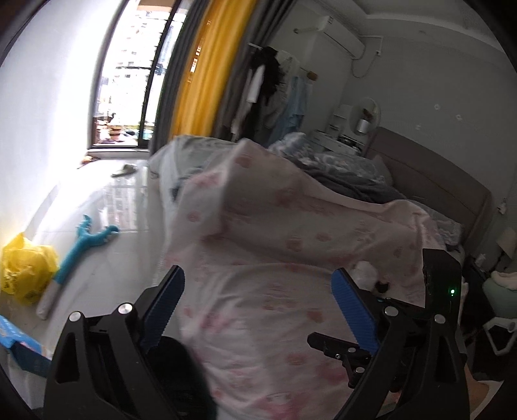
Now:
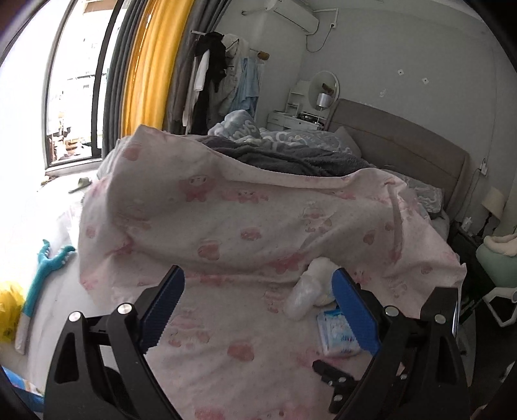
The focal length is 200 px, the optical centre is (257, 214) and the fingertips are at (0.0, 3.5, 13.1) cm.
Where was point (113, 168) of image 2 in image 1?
[223, 169]
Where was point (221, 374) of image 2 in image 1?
[304, 330]
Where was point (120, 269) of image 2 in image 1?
[213, 251]
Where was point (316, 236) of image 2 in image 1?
[363, 244]
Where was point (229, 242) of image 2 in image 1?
[308, 240]
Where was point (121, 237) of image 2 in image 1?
[218, 225]
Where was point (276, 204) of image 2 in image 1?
[339, 218]
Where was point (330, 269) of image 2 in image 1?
[370, 270]
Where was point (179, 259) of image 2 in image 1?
[266, 248]
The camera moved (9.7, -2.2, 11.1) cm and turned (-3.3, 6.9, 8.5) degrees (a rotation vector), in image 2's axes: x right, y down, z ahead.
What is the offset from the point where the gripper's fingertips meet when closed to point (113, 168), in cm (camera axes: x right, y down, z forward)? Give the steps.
Match in image 1: (223, 169)
Lens distortion: too large to triangulate
Depth ≈ 22.3 cm
Right of the camera ≈ -20.5 cm
Down from the camera ≈ -6.5 cm
From the fingertips = (right, down, depth) − fingertips = (-20.5, -6.5, 22.3) − (0.0, 3.5, 13.1) = (-20.5, -10.0, 9.2) cm
Is that point where the fingertips would close? no
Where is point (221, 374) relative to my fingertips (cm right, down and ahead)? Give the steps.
Match in image 1: (304, 330)
Lens distortion: too large to triangulate
Depth ≈ 15.4 cm
Right of the camera ≈ -3.7 cm
Down from the camera ≈ 16.5 cm
From the fingertips = (right, down, depth) − fingertips = (-3.7, 16.5, 15.4) − (0.0, 3.5, 13.1) = (-3.7, 13.0, 2.3) cm
Is that point where the fingertips would close? no
